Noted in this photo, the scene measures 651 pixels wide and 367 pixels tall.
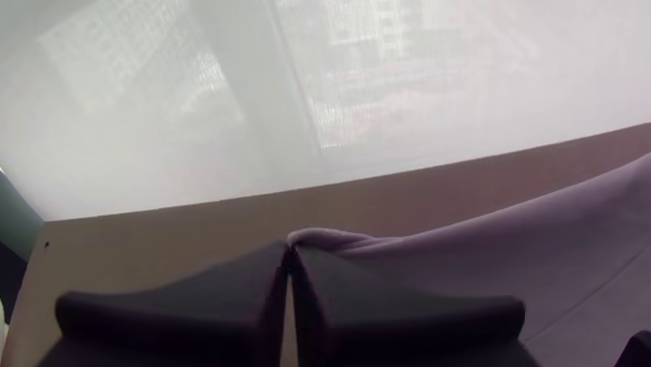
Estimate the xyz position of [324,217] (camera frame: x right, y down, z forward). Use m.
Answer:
(-0.001, 0.019, 0.180)

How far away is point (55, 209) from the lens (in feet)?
1.697

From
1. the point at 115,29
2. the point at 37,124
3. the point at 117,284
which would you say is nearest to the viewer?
the point at 117,284

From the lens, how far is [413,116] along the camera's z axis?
16.29 inches

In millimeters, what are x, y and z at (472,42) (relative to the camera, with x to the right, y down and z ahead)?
(180, -164, 342)

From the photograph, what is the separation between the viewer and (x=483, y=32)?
33.2cm

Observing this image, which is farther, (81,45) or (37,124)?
(37,124)

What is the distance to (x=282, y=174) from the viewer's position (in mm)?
472

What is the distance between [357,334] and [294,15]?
0.343 meters

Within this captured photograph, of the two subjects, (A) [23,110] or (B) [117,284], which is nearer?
(B) [117,284]

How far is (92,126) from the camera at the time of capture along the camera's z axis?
15.26 inches

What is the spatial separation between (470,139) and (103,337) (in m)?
0.477

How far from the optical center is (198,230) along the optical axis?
19.1 centimetres

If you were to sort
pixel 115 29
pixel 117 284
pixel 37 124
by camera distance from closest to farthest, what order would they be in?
pixel 117 284 → pixel 115 29 → pixel 37 124

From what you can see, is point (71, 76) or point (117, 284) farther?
point (71, 76)

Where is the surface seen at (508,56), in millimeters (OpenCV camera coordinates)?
(239, -155, 353)

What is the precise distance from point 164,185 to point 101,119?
147 mm

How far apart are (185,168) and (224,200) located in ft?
0.962

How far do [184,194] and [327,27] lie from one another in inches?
13.25

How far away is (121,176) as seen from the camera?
18.09 inches

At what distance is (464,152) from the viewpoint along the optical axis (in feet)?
1.488

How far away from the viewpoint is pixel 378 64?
1.193 ft

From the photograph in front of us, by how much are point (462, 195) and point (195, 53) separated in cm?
32.0
